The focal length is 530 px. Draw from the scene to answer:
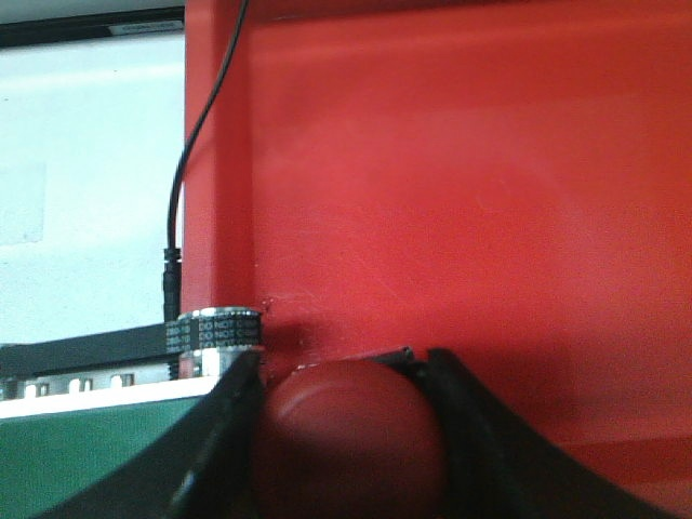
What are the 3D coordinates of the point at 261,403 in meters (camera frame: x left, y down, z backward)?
(0.016, 0.031, -0.104)

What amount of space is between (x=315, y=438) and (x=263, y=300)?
14.6 cm

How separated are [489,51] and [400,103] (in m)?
0.053

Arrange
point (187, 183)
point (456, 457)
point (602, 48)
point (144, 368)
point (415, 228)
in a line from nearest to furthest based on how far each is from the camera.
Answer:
1. point (456, 457)
2. point (144, 368)
3. point (187, 183)
4. point (415, 228)
5. point (602, 48)

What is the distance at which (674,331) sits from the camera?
228 mm

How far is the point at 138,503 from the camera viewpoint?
0.063 m

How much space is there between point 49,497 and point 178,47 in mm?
217

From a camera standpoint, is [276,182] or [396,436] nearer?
[396,436]

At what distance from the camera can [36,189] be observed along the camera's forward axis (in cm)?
26.3

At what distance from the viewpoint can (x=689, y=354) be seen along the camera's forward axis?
0.225 m

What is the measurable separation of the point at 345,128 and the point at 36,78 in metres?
0.165

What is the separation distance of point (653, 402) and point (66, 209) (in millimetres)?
276

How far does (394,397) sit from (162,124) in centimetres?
21.6

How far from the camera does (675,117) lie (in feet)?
0.836

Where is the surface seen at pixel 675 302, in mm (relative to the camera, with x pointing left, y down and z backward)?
(-143, 24, -232)

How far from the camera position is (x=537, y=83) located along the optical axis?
0.864 ft

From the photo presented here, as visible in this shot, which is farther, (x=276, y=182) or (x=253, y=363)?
(x=276, y=182)

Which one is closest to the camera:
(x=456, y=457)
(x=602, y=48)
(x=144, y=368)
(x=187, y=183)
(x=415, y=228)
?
(x=456, y=457)

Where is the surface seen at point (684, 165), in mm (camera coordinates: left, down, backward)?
(-158, -37, -248)

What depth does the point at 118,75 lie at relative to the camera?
0.279 meters

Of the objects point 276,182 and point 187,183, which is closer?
point 187,183

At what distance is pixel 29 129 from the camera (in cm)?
27.2

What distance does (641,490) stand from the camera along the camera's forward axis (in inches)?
7.46
